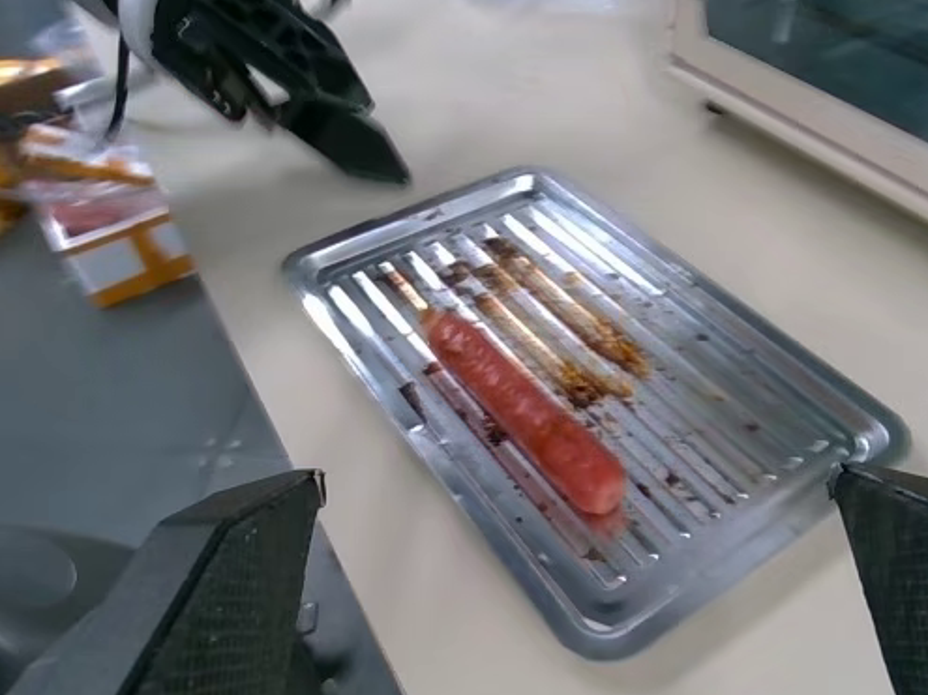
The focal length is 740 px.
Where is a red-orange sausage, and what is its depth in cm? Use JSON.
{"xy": [568, 454], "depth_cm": 24.6}
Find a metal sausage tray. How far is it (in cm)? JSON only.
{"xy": [728, 426], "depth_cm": 27.3}
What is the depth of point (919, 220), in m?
0.368
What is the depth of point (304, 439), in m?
0.279
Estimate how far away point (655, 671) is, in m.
0.212
